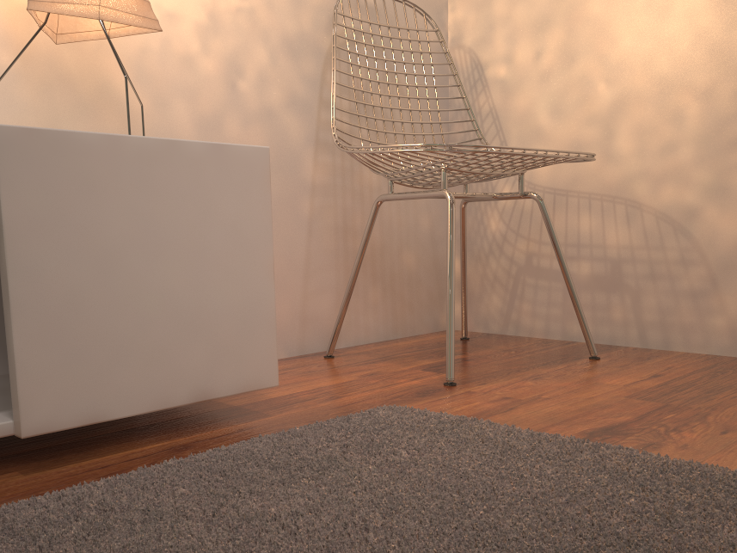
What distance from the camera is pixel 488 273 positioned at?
87.0 inches

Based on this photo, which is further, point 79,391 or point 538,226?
point 538,226

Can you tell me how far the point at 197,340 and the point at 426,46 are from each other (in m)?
1.36

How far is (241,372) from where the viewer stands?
121 centimetres

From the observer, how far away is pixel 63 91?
1463 millimetres

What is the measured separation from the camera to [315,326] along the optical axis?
1.93 meters

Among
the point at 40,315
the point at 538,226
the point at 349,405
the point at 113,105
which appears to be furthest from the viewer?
the point at 538,226

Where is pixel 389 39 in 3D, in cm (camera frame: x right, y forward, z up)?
(6, 197, 60)

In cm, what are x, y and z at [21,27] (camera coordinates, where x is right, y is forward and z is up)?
(-62, 141, 44)

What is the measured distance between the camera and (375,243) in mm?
2074

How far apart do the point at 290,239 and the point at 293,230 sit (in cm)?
3

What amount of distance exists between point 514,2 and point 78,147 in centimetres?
145

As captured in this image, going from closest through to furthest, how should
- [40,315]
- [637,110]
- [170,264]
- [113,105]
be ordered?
[40,315]
[170,264]
[113,105]
[637,110]

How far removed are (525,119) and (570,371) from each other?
2.62 ft

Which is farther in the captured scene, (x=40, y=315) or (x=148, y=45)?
(x=148, y=45)

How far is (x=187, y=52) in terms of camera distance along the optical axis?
165cm

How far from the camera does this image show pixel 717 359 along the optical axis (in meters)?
1.71

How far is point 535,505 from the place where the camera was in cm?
76

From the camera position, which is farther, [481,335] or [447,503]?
[481,335]

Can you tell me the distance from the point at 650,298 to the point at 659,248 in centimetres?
13

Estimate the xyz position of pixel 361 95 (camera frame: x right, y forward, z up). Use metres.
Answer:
(-0.02, 2.02, 0.47)

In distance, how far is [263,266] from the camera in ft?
4.05

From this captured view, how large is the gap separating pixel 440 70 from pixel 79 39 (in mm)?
1149
